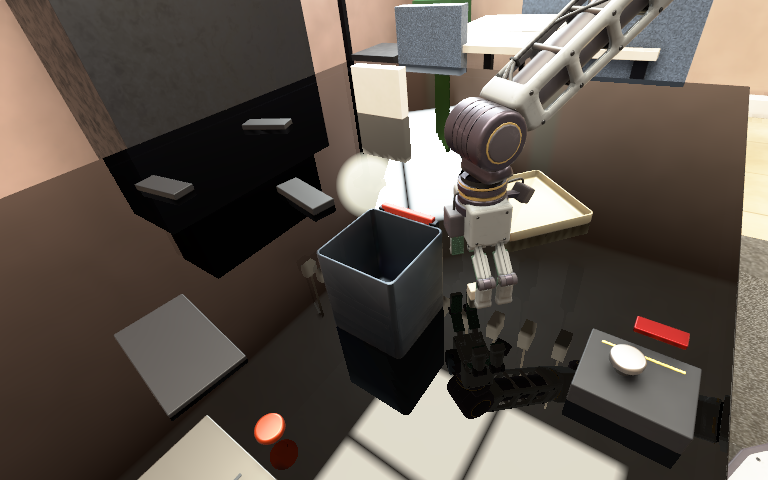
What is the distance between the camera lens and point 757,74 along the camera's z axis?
265.8 centimetres

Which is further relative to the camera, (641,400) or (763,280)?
(763,280)

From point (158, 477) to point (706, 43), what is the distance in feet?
12.393

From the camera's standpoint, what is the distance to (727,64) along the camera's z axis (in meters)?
2.719

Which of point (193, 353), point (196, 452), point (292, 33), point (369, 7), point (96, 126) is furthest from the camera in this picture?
point (369, 7)

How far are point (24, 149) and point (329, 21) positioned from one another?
2.135 metres

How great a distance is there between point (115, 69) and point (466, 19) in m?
1.730

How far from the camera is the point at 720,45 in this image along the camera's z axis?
268.9cm

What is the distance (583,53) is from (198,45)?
1831 mm

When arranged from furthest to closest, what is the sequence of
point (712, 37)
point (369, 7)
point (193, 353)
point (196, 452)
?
point (369, 7)
point (712, 37)
point (193, 353)
point (196, 452)

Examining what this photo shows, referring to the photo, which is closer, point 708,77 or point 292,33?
point 292,33

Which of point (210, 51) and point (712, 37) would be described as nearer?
point (210, 51)

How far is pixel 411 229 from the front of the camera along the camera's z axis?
57.6cm

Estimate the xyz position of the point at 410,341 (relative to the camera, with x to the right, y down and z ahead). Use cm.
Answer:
(3.8, 14.6, 55.8)

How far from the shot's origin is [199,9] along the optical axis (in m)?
1.724

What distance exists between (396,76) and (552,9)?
7.059ft

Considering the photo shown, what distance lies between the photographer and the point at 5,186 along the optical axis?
1.775 metres

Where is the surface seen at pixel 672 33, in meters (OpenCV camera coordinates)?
(1.258, -0.901, 1.695)

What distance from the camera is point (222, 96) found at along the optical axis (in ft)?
6.318

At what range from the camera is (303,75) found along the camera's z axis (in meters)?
2.285

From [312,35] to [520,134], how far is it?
2912 millimetres

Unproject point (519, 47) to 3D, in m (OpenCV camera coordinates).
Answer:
(0.709, -1.008, 2.034)

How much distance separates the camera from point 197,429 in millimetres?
490
